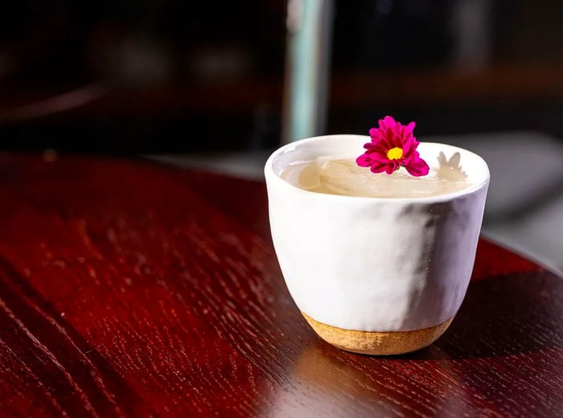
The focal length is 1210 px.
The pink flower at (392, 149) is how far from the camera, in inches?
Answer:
19.0 inches
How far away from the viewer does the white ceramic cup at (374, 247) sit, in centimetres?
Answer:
46.4 centimetres
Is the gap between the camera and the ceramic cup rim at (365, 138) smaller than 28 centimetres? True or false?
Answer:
False
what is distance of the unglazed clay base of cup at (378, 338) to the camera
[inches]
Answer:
19.1 inches
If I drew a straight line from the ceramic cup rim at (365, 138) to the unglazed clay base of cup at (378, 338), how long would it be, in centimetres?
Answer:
8.9 centimetres
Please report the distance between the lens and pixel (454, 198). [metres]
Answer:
0.461 metres
